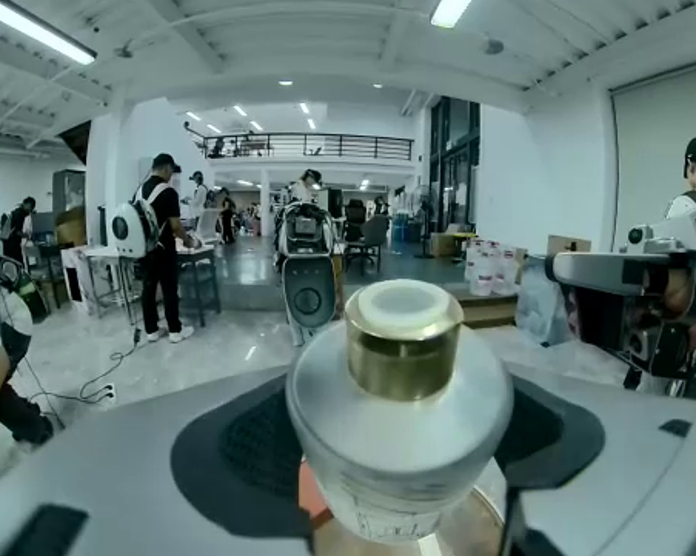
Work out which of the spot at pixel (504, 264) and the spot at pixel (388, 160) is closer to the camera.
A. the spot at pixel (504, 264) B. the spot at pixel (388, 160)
A. the spot at pixel (504, 264)
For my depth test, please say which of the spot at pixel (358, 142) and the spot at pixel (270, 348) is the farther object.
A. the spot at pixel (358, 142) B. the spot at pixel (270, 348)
A. the spot at pixel (358, 142)
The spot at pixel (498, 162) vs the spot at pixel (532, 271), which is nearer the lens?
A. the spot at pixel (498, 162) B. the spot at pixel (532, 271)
B. the spot at pixel (532, 271)
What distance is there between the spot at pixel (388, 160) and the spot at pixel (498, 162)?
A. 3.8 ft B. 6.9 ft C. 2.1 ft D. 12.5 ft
D. 12.5 ft
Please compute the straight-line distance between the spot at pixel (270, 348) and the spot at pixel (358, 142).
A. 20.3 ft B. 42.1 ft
A. 20.3 ft
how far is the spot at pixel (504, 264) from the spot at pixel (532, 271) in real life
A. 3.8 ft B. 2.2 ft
B. 2.2 ft
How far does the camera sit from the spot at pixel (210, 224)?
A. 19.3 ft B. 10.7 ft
B. 10.7 ft
